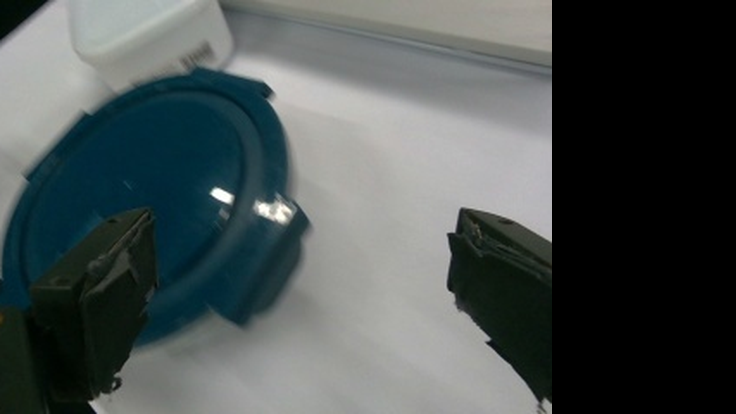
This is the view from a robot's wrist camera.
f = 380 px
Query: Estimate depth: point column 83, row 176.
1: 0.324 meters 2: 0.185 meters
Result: 2
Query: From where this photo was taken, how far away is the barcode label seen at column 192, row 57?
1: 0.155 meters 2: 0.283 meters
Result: 2
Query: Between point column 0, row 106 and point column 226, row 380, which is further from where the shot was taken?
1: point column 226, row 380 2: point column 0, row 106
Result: 2
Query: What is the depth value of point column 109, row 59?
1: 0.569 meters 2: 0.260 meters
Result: 2
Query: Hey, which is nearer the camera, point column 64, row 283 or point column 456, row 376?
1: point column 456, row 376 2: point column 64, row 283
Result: 2
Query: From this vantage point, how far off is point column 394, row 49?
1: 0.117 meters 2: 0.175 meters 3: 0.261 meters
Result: 3
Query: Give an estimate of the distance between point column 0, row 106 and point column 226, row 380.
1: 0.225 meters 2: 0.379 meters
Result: 2
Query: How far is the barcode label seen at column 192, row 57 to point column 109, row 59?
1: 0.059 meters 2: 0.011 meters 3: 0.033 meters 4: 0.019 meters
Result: 1
